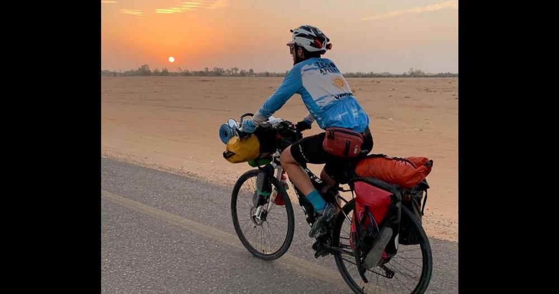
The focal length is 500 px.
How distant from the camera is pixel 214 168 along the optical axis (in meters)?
10.8

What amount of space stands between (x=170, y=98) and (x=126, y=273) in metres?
42.3

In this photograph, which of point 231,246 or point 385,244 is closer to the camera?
point 385,244

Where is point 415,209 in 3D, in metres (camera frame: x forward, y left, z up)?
(3.78, -1.03, -0.47)

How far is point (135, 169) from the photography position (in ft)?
30.1

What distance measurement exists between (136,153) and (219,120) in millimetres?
12836

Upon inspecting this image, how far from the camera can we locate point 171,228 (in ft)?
18.7

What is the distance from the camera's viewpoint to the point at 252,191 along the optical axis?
16.9ft

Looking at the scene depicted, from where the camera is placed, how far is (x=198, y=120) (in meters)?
26.7

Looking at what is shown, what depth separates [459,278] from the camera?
3.43 meters

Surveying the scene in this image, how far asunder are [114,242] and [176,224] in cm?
76

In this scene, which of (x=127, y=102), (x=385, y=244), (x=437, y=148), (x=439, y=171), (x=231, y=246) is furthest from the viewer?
(x=127, y=102)

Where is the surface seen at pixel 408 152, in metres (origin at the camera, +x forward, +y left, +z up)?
(15.23, -3.95, -0.17)

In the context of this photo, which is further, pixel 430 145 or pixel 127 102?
pixel 127 102

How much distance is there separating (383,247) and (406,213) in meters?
0.30

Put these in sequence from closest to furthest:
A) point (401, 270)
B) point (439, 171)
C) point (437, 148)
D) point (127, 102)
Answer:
point (401, 270), point (439, 171), point (437, 148), point (127, 102)

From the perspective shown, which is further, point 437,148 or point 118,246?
point 437,148

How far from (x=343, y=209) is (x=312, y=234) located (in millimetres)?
389

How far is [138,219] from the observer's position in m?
6.09

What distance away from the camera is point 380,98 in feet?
129

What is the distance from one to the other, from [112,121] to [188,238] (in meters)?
23.9

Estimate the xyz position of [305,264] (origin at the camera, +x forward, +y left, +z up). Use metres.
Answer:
(4.71, -0.25, -1.11)

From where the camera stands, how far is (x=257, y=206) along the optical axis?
4.96 m
